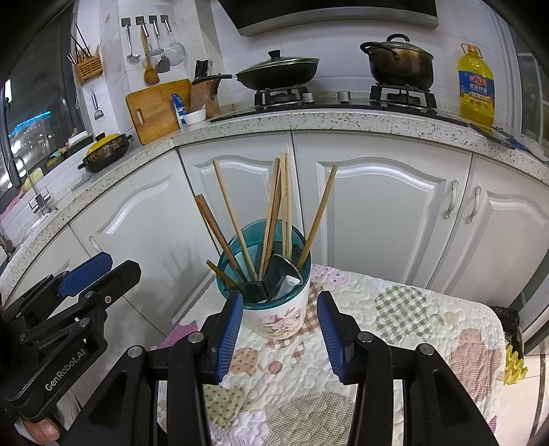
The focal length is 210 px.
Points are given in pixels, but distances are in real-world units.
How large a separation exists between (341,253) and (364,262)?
8.2 centimetres

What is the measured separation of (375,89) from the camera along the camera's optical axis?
1.654 feet

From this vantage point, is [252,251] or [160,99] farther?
[160,99]

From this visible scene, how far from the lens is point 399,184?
0.42 metres

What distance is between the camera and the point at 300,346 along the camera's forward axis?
28.5cm

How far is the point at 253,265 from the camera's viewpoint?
1.019ft

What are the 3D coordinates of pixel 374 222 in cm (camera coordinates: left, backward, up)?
(-26.4, -52.8, 5.7)

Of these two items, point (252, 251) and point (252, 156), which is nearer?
point (252, 251)

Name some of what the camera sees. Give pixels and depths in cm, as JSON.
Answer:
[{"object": "teal translucent plastic liner", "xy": [258, 233], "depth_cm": 29.9}, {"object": "quilted patchwork cloth", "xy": [395, 329], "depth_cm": 27.0}, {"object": "white floral ceramic holder", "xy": [278, 316], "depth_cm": 23.6}, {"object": "white cabinet doors", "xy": [377, 213], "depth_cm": 50.3}]

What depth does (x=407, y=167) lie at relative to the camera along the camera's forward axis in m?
0.39

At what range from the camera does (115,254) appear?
1.741 ft

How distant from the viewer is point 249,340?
30.6 cm

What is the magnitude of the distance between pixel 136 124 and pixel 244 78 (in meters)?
0.53

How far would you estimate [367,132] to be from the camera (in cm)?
38.2

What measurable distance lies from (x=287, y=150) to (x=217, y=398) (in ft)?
1.78

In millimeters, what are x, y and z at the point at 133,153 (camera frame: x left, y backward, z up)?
(519, -591, 327)

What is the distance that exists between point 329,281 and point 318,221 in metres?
0.18

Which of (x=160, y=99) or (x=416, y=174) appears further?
(x=160, y=99)
